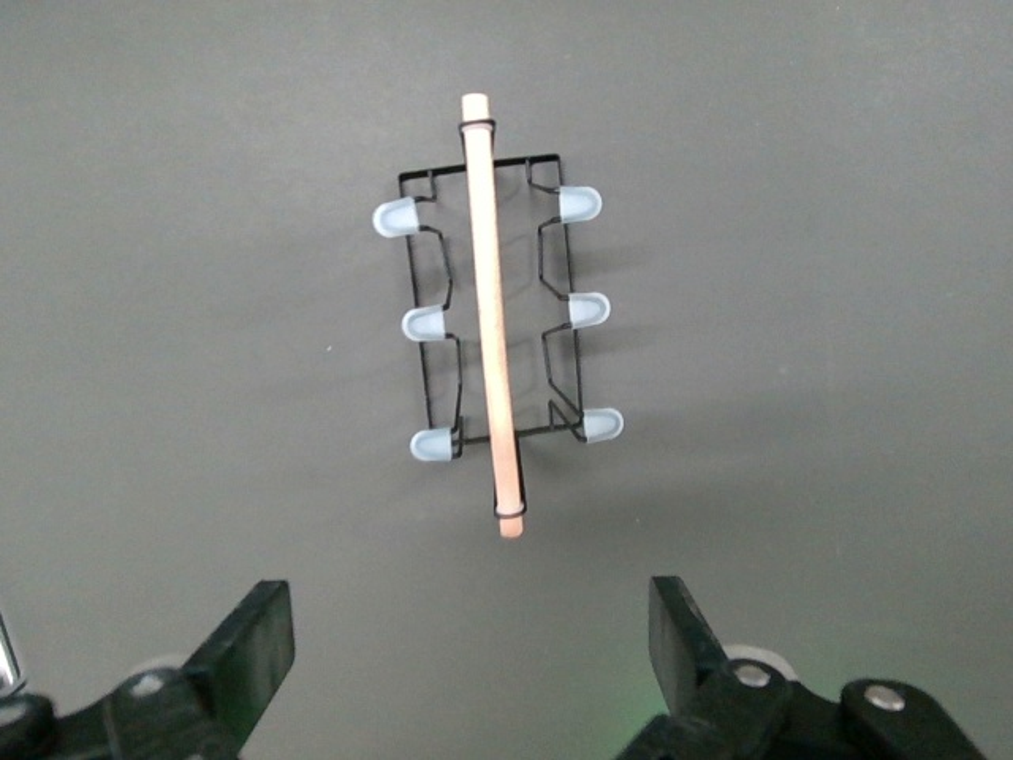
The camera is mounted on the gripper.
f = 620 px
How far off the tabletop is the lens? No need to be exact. It's 20 inches up.
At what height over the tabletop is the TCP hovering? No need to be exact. The tips are 14 inches up.
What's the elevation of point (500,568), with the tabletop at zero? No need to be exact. Its height is 0 inches.
